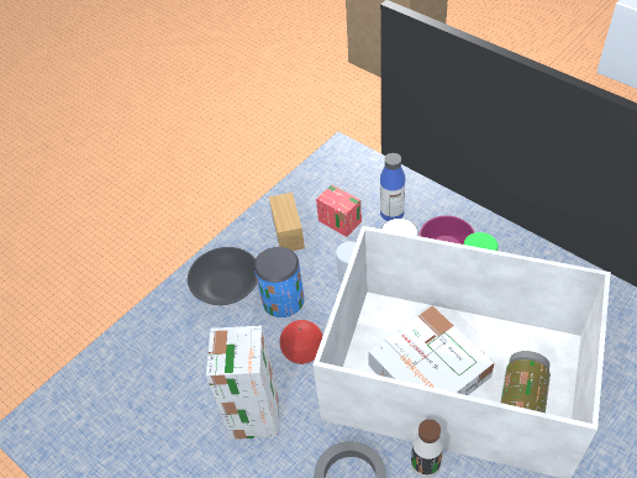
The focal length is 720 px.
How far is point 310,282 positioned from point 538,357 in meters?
0.420

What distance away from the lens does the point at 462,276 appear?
3.766 feet

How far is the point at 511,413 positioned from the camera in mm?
924

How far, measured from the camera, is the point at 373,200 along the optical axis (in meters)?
1.404

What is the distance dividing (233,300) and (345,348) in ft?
0.743

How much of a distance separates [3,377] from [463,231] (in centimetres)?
154.9

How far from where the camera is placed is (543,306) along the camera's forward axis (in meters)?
1.145

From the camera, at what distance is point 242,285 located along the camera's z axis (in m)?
1.289

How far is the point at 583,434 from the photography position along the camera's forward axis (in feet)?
2.986

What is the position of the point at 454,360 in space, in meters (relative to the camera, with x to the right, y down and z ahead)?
(0.212, 0.188, 1.109)

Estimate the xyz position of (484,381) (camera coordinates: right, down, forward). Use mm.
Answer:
(263, 225, 1124)

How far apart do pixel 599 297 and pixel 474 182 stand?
0.585m

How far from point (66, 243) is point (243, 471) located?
1658 millimetres

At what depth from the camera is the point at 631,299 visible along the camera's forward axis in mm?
1214

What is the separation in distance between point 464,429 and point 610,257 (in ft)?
2.133

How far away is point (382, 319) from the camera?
1.222 meters

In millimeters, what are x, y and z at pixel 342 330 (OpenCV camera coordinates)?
(37, 141, 1108)

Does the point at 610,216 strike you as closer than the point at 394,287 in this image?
No

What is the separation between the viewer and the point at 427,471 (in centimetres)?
101.8
